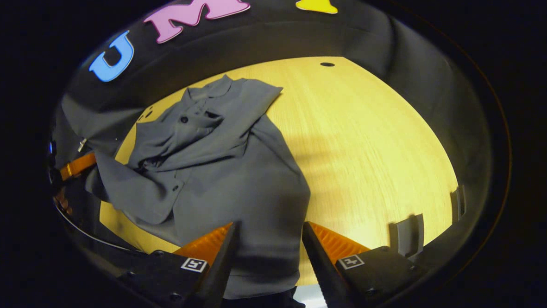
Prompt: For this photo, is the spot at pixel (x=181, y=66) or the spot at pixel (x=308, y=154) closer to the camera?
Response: That would be the spot at pixel (x=308, y=154).

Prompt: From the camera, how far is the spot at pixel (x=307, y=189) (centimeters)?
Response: 18.2 centimeters from the camera.

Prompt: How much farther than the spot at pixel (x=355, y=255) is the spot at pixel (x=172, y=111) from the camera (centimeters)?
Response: It's 38.2 centimeters farther away.

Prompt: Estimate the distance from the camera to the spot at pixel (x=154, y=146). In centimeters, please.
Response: Roughly 23.5 centimeters from the viewpoint.

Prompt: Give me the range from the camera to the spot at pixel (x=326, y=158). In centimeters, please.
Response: 20.8 centimeters.

